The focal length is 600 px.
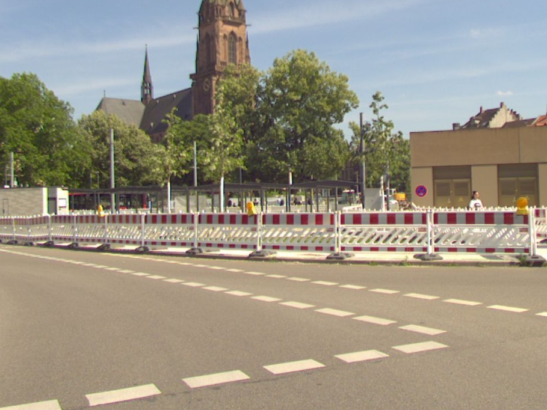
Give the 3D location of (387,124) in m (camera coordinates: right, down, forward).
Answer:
(4.40, -3.03, 22.93)

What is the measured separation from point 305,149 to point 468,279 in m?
64.3

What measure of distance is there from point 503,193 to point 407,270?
18.6 metres

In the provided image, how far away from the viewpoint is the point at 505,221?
42.3 feet

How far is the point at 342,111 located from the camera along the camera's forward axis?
7574cm

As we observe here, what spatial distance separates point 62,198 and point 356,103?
42065mm

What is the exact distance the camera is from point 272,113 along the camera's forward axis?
249ft

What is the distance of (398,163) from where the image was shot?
22536mm

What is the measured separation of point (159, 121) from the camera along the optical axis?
27.9 metres

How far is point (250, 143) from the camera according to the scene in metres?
75.5

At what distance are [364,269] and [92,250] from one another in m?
10.8

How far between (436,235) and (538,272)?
10576 millimetres

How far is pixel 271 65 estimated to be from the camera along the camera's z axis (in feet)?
248

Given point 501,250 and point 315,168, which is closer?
point 501,250

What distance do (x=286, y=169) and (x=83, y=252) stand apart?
183 ft

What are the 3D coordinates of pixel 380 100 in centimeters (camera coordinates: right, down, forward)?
(418, -396, 2305)

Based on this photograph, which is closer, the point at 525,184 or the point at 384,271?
the point at 384,271

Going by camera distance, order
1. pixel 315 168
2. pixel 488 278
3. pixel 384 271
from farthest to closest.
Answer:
pixel 315 168 → pixel 384 271 → pixel 488 278

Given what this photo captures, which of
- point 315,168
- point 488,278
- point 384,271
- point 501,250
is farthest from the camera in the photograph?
point 315,168

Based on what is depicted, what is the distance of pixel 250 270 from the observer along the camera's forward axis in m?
12.2

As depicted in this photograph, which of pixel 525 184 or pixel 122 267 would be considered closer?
pixel 122 267

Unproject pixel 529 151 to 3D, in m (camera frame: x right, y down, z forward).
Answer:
(11.97, -2.41, 27.60)

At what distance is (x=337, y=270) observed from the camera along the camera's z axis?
39.7ft
